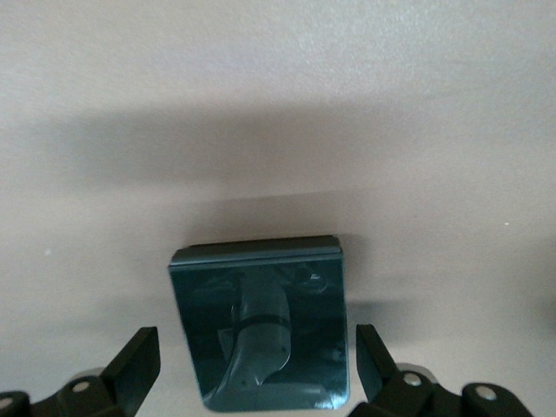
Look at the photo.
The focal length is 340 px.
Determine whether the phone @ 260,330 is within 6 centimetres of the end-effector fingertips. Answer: yes
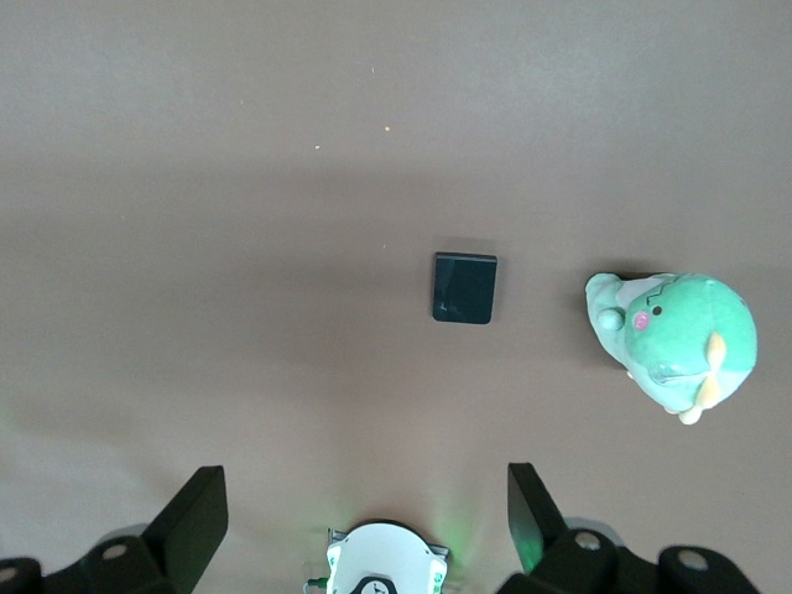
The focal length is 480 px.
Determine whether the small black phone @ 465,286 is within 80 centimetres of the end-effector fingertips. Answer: yes
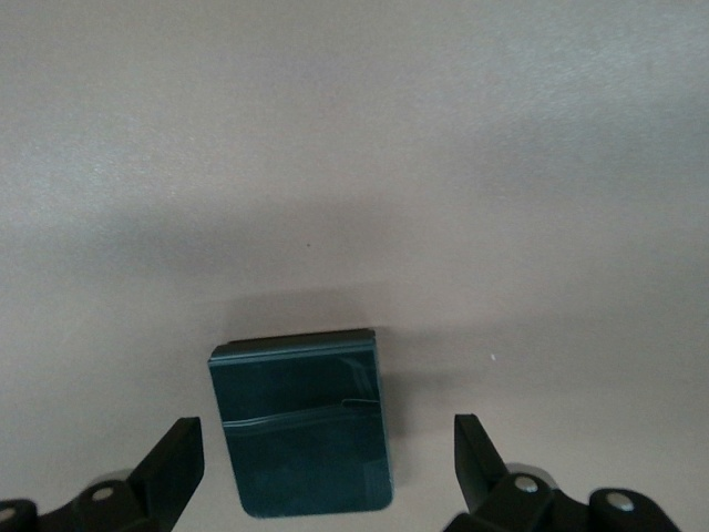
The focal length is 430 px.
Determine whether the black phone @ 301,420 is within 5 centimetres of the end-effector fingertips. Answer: yes
